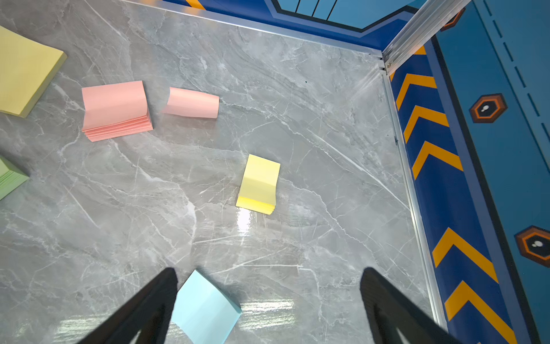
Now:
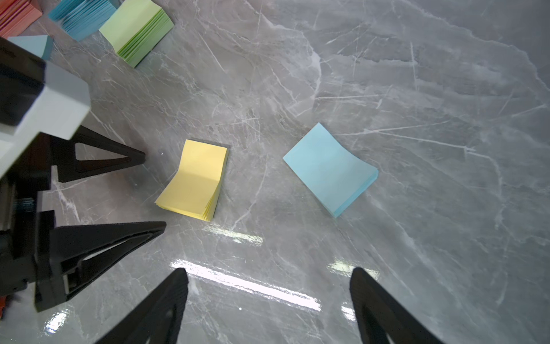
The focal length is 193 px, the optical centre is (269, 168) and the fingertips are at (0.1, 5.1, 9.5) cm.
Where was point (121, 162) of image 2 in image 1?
out of view
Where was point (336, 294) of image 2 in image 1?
out of view
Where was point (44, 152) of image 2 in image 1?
out of view
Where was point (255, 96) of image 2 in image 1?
[134, 249]
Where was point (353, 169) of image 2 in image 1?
[225, 309]
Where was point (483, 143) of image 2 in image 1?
[306, 260]
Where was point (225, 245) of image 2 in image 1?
out of view
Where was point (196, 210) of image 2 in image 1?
out of view
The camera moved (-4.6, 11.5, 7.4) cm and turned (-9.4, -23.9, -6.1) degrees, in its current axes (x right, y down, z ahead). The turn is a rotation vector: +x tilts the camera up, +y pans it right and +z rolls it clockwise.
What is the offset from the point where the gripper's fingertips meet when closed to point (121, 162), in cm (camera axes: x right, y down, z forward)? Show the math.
Same point in image 1: out of view, so can't triangulate
Depth by eye ≈ 21.7 cm
Right of the camera ≈ -16.6 cm
Down from the camera ≈ -0.5 cm
Offset = (right, down, depth) - fingertips = (-16.6, -0.5, 21.7) - (0.1, 5.1, 9.5) = (-16.7, -5.6, 12.2) cm
Is that point where the fingertips would close? no
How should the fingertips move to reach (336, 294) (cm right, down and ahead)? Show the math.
Same point in image 1: out of view, so can't triangulate
Depth by eye ≈ 18.7 cm
Right of the camera ≈ 6.6 cm
Down from the camera ≈ 11.5 cm
Offset = (right, down, depth) - fingertips = (6.6, 11.5, 18.7) - (0.1, 5.1, 9.5) = (6.5, 6.4, 9.2) cm
Is that point where the fingertips would close? no
